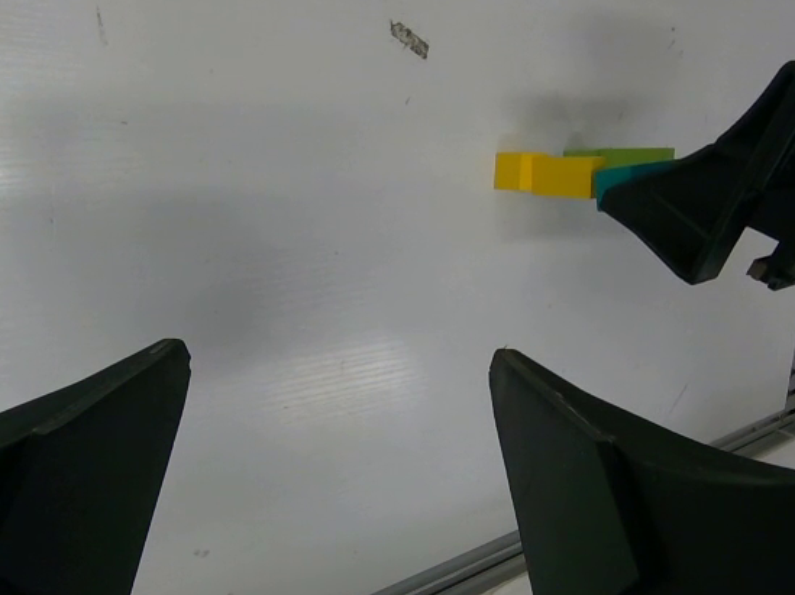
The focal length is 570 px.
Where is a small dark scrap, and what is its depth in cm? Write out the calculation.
Position in the image: (403, 34)
Opposite edges: (391, 24), (427, 53)
Span in pixels = √((427 - 391)² + (53 - 24)²) = 46 px
True span ≈ 2.9 cm
Distance = focal length × true span / span in pixels = 570 × 2.9 / 46 = 35.9 cm
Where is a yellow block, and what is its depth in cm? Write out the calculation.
Position in the image: (537, 172)
Opposite edges: (548, 194), (550, 157)
Span in pixels = √((550 - 548)² + (194 - 157)²) = 37 px
True span ≈ 2.4 cm
Distance = focal length × true span / span in pixels = 570 × 2.4 / 37 = 37.0 cm
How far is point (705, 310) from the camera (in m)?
0.56
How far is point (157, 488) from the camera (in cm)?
13.1
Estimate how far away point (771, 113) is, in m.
0.23
